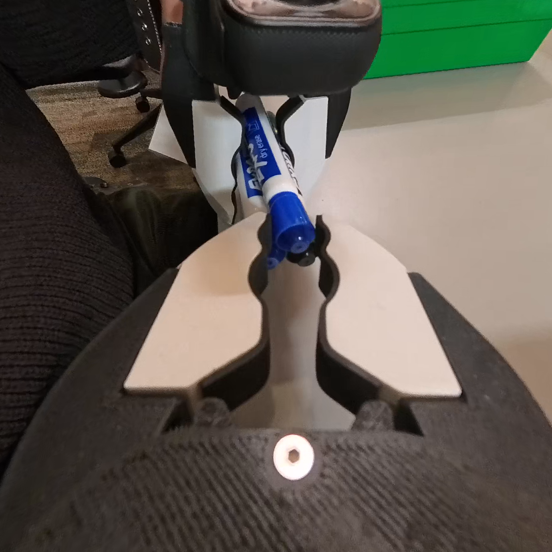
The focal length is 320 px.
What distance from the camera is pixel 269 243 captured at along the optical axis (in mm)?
129

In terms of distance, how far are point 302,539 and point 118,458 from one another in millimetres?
30

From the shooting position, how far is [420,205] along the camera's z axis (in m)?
0.251

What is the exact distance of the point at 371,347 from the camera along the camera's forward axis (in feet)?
0.245

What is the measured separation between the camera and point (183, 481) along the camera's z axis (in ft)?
0.173

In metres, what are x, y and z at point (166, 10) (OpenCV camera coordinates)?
(-0.057, -0.140, 0.155)

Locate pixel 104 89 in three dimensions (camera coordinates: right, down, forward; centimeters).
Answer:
(-84.5, -94.8, 154.7)

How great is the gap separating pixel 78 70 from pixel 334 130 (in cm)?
21.6

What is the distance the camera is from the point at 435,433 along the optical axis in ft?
0.198

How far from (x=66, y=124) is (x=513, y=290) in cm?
185.4

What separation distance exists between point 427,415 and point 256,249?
0.214 feet

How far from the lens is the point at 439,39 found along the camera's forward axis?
31.1cm

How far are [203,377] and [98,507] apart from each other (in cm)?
2.4

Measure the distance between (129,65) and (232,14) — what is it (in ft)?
1.000

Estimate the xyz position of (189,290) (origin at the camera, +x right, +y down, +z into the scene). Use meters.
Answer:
(-0.023, 0.003, 0.091)

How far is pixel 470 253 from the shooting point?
0.227 meters

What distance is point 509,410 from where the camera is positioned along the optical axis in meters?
0.063

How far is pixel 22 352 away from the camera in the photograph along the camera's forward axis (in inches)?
7.14
